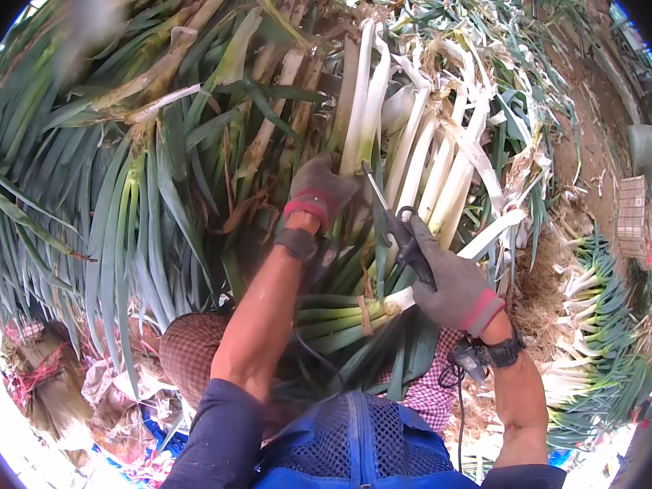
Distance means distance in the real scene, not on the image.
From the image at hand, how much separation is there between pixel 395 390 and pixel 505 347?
8.47 inches

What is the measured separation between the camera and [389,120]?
43.2cm

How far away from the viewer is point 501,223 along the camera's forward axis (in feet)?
1.29

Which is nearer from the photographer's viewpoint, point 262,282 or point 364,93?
point 262,282

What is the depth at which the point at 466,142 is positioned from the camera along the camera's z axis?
1.216 feet

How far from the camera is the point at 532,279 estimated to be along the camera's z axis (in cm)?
66.9

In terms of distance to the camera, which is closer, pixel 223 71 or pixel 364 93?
pixel 223 71

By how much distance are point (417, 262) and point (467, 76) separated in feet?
1.37

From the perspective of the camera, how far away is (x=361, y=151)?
38.3 centimetres

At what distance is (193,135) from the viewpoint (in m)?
0.29

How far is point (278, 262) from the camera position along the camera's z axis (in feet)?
0.95

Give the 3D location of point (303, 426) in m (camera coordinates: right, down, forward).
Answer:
(-0.028, 0.233, 0.257)

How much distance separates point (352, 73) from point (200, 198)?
34.8 centimetres

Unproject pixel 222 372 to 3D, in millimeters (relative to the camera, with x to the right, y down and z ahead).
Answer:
(-115, 141, 233)

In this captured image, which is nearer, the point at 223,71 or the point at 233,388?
the point at 233,388

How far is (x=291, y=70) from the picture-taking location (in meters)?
0.34

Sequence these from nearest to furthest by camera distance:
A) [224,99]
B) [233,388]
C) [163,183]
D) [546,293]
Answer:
[233,388], [163,183], [224,99], [546,293]

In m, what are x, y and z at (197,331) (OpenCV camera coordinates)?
(-0.180, 0.122, 0.301)

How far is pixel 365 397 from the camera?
0.895ft

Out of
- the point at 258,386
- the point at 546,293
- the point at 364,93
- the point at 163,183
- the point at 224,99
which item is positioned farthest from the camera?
the point at 546,293

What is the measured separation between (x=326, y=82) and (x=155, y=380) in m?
1.16

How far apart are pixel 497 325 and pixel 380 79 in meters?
0.41

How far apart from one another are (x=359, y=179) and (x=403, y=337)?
0.971ft
